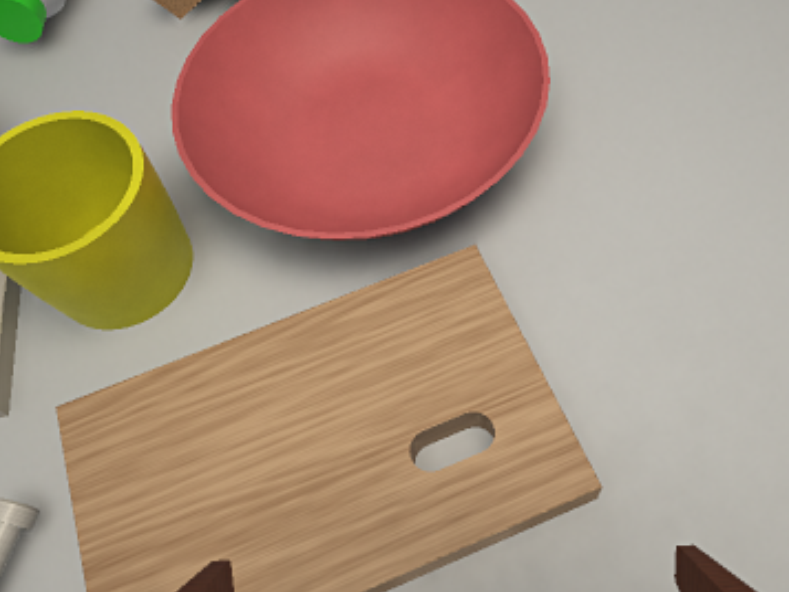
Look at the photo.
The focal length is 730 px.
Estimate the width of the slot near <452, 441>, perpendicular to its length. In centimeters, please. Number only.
1.7
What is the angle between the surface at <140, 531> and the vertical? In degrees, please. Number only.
90
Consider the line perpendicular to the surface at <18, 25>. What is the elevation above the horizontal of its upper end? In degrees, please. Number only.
0
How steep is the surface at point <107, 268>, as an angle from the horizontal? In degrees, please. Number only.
87
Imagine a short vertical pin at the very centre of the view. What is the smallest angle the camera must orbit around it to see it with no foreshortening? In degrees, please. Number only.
59
